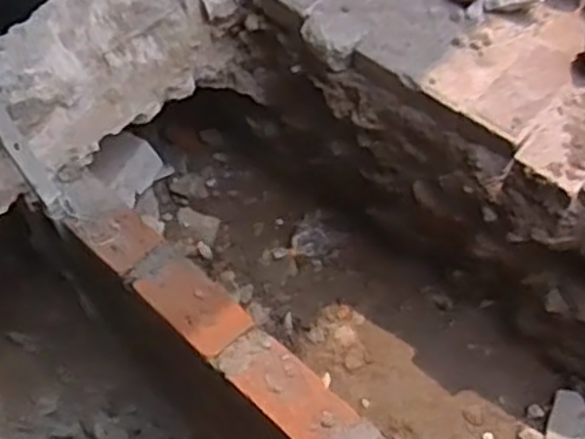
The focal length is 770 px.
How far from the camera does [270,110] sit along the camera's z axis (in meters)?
1.606

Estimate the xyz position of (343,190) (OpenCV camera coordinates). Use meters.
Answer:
(0.102, -0.057, 1.517)

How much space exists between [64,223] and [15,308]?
43.9cm

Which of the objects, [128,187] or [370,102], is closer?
[370,102]

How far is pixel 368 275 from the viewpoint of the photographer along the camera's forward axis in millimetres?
1563

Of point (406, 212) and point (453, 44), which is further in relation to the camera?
point (406, 212)

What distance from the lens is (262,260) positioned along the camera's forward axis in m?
1.617

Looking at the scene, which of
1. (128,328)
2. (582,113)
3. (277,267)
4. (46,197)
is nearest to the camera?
(582,113)

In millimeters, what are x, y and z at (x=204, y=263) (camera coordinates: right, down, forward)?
(-179, 91, 1635)

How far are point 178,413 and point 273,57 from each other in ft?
2.269

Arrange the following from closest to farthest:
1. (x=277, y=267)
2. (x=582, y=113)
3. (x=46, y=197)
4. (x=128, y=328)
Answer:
1. (x=582, y=113)
2. (x=46, y=197)
3. (x=128, y=328)
4. (x=277, y=267)

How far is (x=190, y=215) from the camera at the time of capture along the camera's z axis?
1.715 meters

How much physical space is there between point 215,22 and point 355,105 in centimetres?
33.0

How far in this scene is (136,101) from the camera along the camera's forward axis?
1417 millimetres

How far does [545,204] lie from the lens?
114.0 cm

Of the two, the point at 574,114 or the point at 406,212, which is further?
the point at 406,212

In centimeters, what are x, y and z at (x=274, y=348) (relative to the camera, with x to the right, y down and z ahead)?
(-2.4, 19.0, 114.8)

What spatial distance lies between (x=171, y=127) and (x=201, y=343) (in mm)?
801

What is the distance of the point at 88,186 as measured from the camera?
1.346m

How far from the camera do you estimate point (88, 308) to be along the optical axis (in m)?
1.593

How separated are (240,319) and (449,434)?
463 millimetres

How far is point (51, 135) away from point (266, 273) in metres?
0.513

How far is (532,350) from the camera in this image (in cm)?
141.8
